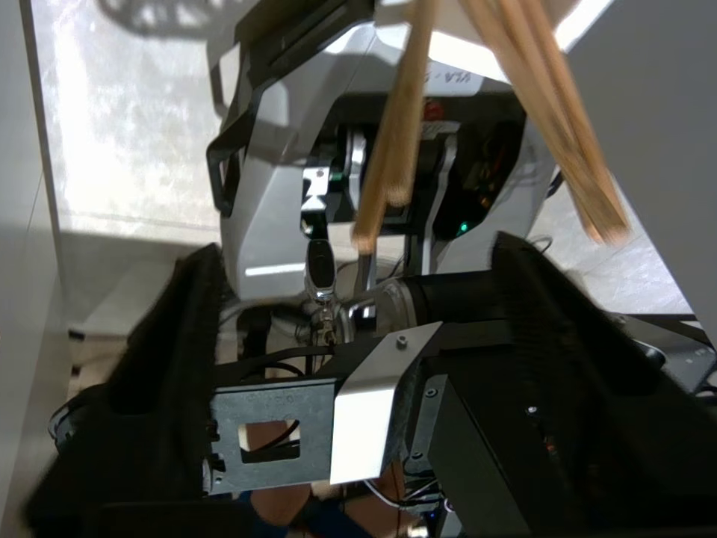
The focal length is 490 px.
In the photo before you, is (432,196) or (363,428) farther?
(432,196)

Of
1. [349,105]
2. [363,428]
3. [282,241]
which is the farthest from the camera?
[282,241]

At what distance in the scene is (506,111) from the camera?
63.9 centimetres

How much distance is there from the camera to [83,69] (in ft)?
2.41

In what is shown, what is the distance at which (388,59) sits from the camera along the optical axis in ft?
1.80

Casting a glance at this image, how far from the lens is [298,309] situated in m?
1.44

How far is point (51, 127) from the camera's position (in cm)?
79.9

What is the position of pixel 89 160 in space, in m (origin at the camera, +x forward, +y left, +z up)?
(0.874, 0.504, 0.204)

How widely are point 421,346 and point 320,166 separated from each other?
37.9 centimetres

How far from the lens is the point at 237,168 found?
692 millimetres

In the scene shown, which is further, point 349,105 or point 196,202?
point 196,202

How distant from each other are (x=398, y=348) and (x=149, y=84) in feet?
2.05

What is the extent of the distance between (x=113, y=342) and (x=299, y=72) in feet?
4.06

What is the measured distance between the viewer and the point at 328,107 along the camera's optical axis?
57.6 cm

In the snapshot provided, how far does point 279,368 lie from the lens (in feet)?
1.34

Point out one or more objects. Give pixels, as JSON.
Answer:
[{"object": "chopsticks", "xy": [396, 141]}]

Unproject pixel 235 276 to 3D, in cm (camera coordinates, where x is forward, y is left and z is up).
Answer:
(84.1, 21.8, -1.3)

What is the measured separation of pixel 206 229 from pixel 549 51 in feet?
3.31
